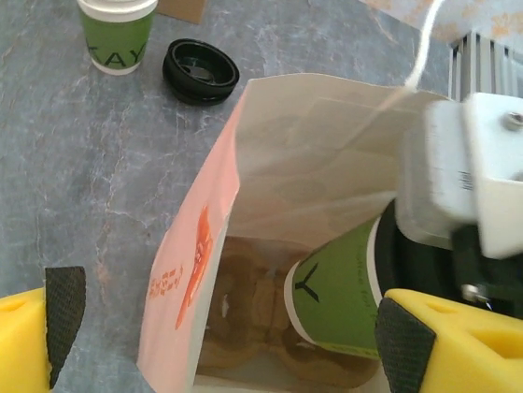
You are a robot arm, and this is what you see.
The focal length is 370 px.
Which sideways direction should the gripper take to stay clear of the paper bag located at <276, 187>?
Left.
To line up with the black lid located at <190, 60>, should the gripper slide right or left?
Left.
After the gripper moves 96 cm in its pointing direction, are the fingertips short of the point level with the black lid located at <190, 60>? (yes/no)
No.
